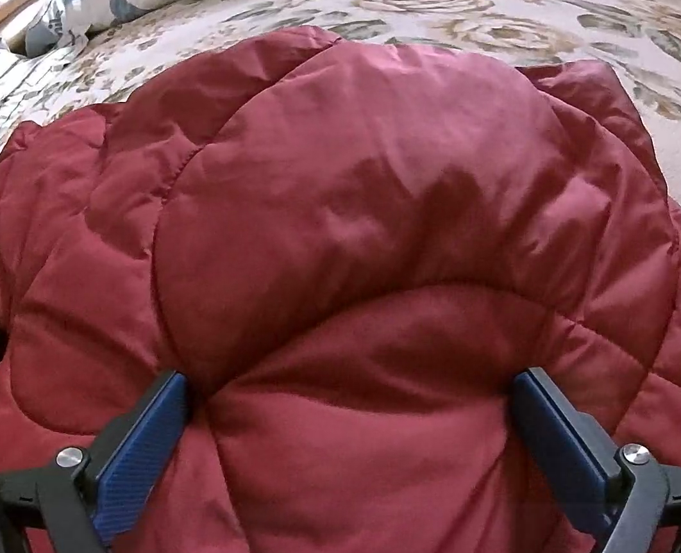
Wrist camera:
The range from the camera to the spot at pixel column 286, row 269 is 104 millimeters.
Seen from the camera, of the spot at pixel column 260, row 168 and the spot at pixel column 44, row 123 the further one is the spot at pixel column 44, row 123.
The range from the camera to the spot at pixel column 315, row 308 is 104 millimeters.
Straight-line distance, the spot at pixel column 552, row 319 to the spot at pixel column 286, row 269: 77 millimeters.
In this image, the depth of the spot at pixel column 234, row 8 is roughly 550 millimeters.
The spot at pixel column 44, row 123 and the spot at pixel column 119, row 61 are 173 millimeters apart.
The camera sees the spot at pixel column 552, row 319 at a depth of 103 millimeters.
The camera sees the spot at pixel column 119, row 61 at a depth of 547 millimeters.
